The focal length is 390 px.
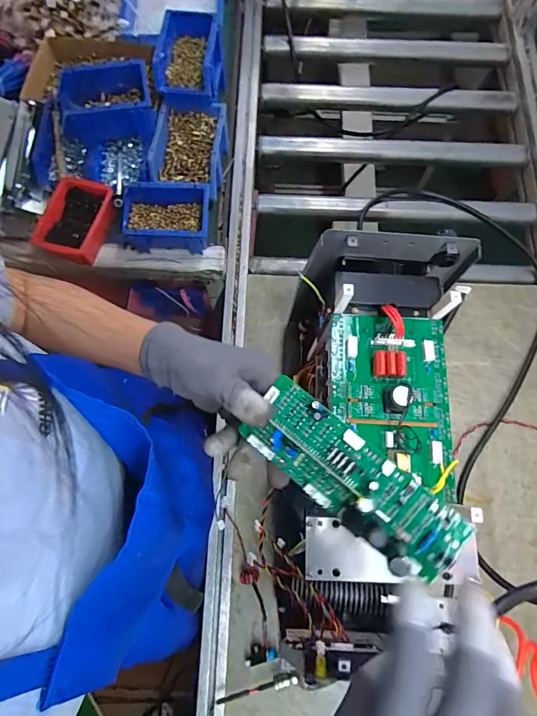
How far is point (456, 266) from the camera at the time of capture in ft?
1.534

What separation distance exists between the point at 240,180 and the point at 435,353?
587 millimetres

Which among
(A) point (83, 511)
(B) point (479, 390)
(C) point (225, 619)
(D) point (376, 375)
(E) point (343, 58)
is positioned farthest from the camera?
(E) point (343, 58)

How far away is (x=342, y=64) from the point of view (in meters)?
0.980

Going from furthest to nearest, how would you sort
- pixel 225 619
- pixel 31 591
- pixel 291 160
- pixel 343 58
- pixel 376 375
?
pixel 291 160
pixel 343 58
pixel 225 619
pixel 376 375
pixel 31 591

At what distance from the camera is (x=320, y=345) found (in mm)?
573

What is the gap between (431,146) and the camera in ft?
2.886

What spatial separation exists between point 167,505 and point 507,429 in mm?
613

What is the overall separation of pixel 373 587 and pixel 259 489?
0.220m

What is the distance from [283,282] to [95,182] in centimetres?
39.9

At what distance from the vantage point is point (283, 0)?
0.969 m

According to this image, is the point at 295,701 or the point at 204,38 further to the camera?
the point at 204,38

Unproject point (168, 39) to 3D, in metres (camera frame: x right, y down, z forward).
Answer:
(-0.192, -0.612, 0.756)

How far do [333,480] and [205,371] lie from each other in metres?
0.131

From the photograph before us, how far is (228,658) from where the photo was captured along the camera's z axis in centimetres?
57.0

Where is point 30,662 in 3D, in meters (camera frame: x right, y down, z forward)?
(-0.128, 0.163, 0.211)

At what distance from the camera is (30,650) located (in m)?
0.212

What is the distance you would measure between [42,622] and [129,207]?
2.161 ft

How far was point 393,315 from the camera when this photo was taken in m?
0.427

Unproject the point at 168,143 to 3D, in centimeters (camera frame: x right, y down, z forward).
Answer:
(-19.2, -41.2, 75.4)

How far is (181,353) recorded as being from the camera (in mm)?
328

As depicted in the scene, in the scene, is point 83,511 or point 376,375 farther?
point 376,375

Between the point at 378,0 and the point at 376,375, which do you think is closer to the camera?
the point at 376,375
